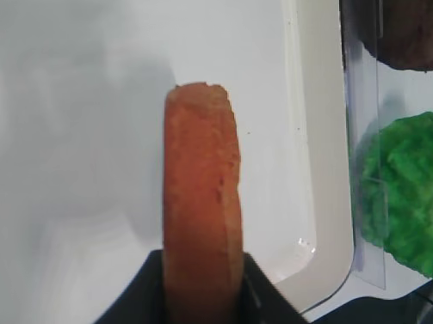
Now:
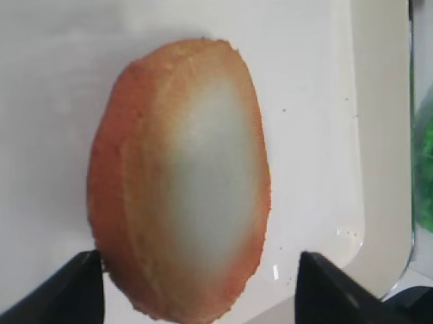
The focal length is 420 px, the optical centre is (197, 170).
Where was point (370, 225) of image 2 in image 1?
[321, 235]
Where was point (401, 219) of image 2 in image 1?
[344, 229]
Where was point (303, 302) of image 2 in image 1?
on the gripper
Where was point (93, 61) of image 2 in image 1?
[99, 88]
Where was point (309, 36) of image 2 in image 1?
[267, 78]
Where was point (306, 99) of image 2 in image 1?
[265, 126]
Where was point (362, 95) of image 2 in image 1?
[311, 126]
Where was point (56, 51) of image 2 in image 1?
[72, 79]
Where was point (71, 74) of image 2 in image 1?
[81, 97]
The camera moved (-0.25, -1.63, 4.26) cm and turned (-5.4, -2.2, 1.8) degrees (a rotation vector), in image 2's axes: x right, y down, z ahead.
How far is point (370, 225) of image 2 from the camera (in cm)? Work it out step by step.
In image 1: (321, 235)
Lens distortion: small
With the camera's turn undone = (321, 235) rotated by (5.4, 2.2, -1.8) degrees = (339, 191)
Shift in y = 191 - 225 = -34 px
Pixels from centre = 191 - 170 = 21 px
Depth = (focal length · move down - pixels from centre · move ahead) / shift = (420 · (-1.63) - 21 · 4.26) / (-34) = (-684.6 - 89.46) / (-34) = -774.06 / (-34) = 22.8 cm
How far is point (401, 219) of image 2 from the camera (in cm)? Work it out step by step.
In image 1: (344, 229)
Lens distortion: small
With the camera's turn undone = (344, 229) rotated by (5.4, 2.2, -1.8) degrees = (362, 185)
Shift in x = 362 - 401 = -39 px
Pixels from centre = 362 - 197 = 165 px
Depth = (focal length · move right - pixels from centre · move ahead) / shift = (420 · (-0.25) - 165 · 4.26) / (-39) = (-105 - 702.9) / (-39) = -807.9 / (-39) = 20.7 cm
